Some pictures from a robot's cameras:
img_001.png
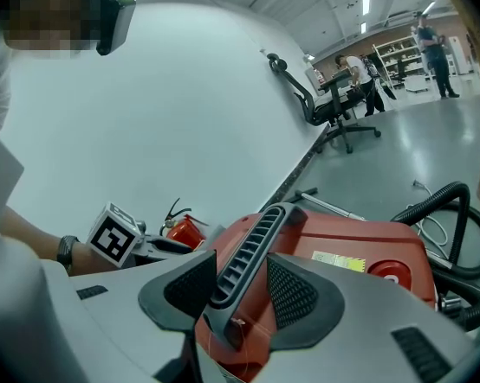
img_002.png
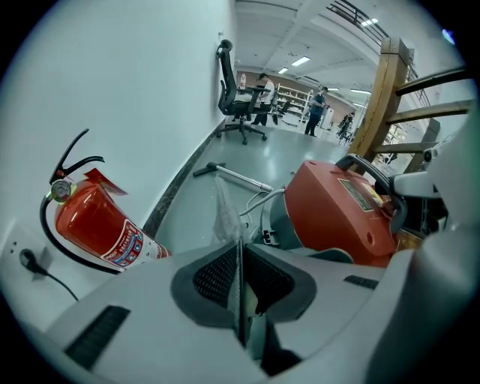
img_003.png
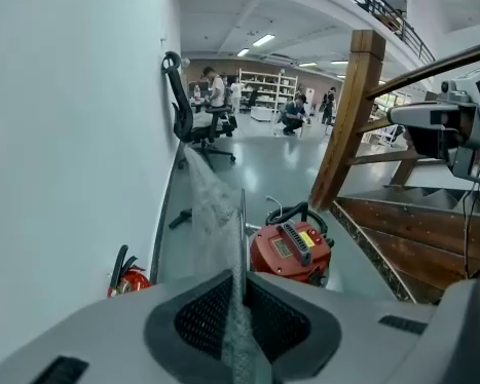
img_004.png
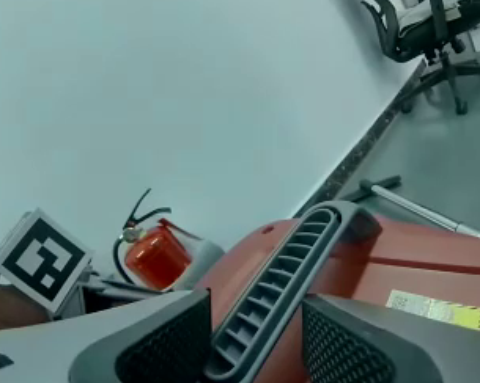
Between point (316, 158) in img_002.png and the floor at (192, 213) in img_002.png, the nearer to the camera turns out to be the floor at (192, 213) in img_002.png.
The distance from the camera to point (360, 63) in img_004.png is 42.4 in.
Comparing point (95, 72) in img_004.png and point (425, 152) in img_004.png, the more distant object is point (425, 152) in img_004.png.
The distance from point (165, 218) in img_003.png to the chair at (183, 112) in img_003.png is 39.0 in.
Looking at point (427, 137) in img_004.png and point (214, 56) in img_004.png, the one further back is point (427, 137) in img_004.png.
